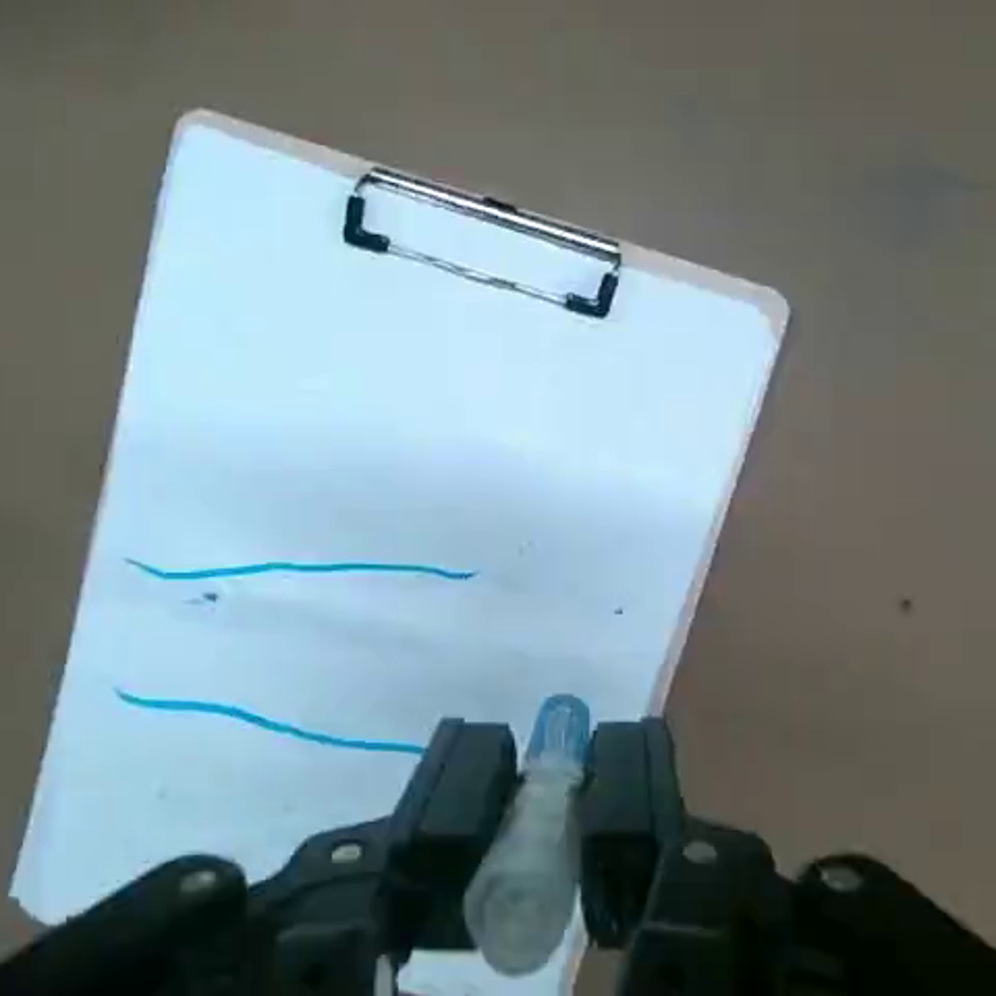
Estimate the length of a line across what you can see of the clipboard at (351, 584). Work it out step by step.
Physical size ≈ 22.1 cm
Endpoints: (98, 507), (669, 681)
Size in the image = sqrt((669 - 98)^2 + (681 - 507)^2) = 597 px
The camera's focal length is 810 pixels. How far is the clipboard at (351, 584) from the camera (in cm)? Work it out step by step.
Depth = focal length * physical size / size in the image = 810 * 22.1 / 597 = 30.0 cm
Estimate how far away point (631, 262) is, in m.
0.287
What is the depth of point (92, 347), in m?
0.279
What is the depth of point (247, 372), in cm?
28.3
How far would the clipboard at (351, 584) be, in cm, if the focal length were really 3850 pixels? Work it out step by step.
Depth = focal length * physical size / size in the image = 3850 * 22.1 / 597 = 142.5 cm
